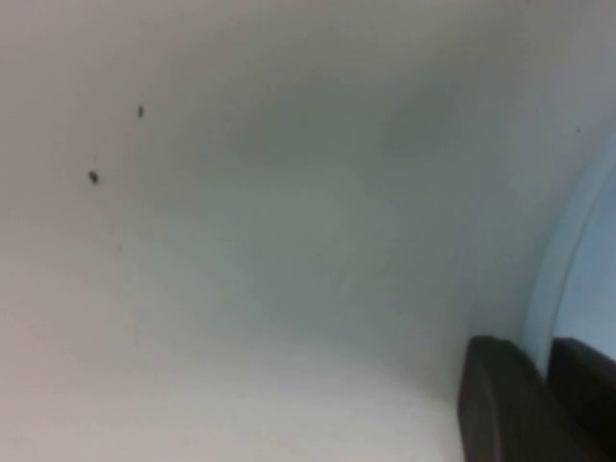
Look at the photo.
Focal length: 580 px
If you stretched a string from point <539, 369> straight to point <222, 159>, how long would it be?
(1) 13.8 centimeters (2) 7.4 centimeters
(2)
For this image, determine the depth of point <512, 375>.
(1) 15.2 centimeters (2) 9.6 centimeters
(2)
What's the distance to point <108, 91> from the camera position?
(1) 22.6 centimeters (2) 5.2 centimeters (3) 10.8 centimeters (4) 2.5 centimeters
(3)
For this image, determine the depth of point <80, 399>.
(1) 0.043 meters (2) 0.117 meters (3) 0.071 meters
(2)
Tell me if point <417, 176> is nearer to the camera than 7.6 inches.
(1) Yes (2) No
(1)
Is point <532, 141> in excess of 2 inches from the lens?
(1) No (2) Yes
(2)
